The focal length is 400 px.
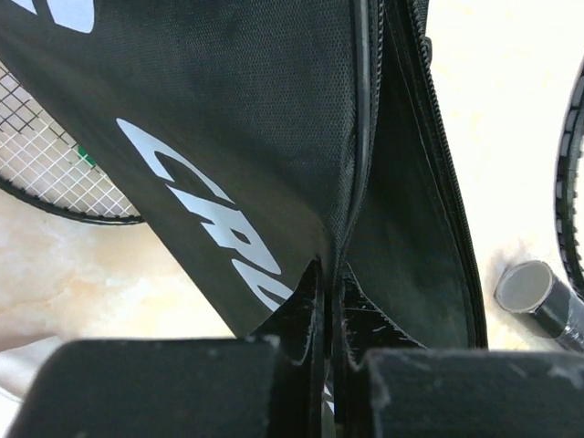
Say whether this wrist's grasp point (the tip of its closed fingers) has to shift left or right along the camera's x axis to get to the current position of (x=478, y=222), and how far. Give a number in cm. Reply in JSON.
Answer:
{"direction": "right", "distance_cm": 20.3}

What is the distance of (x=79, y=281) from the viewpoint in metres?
0.30

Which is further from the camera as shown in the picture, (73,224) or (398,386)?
(73,224)

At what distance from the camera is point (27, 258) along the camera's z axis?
0.946ft

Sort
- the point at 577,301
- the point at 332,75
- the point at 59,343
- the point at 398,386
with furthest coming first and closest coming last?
the point at 577,301, the point at 59,343, the point at 332,75, the point at 398,386

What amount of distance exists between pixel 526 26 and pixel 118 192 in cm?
53.5

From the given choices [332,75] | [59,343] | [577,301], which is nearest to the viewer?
[332,75]

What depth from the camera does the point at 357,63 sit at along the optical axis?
8.5 centimetres

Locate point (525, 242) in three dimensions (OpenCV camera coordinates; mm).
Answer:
(291, 29, 465)

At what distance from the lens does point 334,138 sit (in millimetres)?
98

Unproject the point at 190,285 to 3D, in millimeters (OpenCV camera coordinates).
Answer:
(-80, 53, 325)

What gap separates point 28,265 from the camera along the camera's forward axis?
288 millimetres

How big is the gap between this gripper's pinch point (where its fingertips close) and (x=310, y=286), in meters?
0.04

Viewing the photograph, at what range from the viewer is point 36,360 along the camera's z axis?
0.881 ft

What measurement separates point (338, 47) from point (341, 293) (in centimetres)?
6.1

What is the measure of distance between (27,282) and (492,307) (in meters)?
0.44

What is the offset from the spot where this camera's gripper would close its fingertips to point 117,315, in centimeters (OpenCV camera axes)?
(-14.3, 5.2, 15.7)

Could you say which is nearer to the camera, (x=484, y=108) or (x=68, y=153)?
(x=68, y=153)

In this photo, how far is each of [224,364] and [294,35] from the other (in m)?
0.08

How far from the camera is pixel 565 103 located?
0.51m

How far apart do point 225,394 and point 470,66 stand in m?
0.51

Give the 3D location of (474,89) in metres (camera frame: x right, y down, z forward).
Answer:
(0.218, -0.155, 0.451)

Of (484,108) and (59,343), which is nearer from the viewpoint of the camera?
(59,343)

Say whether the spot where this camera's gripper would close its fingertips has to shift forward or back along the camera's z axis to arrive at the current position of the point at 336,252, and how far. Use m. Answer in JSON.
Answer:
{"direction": "back", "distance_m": 0.035}

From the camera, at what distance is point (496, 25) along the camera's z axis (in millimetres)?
472

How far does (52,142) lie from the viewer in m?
0.30

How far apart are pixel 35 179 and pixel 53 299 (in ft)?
0.28
